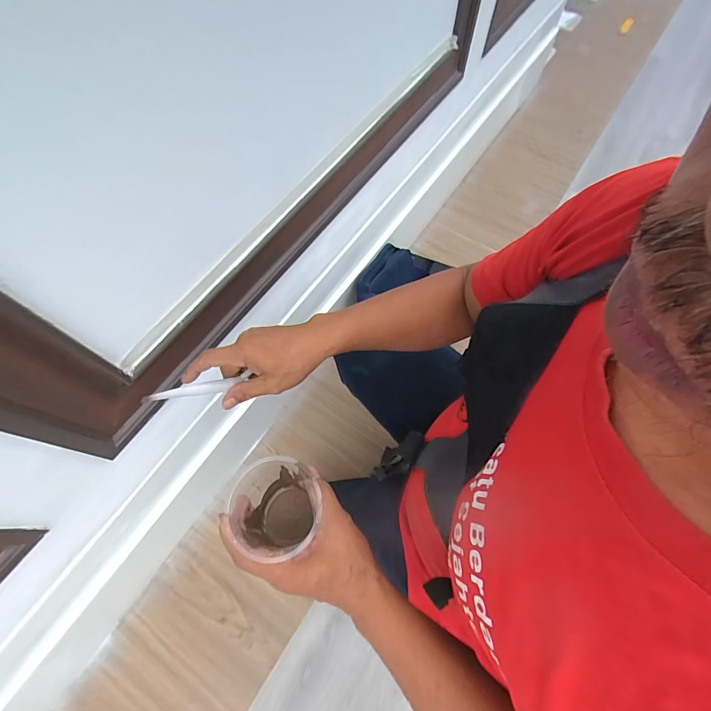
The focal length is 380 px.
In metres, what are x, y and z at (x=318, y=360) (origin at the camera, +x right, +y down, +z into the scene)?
(-0.043, 0.006, 0.439)

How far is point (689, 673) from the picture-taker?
0.14 m

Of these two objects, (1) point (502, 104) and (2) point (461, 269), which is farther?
(1) point (502, 104)

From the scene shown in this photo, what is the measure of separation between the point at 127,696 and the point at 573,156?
1975 millimetres

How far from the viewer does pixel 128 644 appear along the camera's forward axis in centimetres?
74.4

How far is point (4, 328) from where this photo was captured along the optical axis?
12.19 inches

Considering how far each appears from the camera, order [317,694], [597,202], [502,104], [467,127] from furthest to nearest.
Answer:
[502,104]
[467,127]
[317,694]
[597,202]

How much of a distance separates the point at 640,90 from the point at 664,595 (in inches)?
76.53

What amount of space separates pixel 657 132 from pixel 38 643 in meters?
2.19

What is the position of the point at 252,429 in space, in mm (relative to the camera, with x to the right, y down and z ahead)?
(-253, 180, 919)

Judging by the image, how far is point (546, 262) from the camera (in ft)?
1.03

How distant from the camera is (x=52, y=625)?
59.6cm

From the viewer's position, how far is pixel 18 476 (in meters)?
0.39

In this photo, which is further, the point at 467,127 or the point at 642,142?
the point at 642,142

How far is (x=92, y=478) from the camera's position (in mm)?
496

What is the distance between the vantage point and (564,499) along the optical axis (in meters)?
0.20

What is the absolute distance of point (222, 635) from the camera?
0.76 m

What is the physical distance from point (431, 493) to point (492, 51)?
1100 millimetres

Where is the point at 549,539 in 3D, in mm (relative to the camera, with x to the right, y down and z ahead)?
(104, 98, 201)

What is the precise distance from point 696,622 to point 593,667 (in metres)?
0.05

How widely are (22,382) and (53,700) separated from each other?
0.78 metres

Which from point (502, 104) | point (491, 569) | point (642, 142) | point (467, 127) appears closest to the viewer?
point (491, 569)

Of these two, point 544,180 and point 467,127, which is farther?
point 544,180
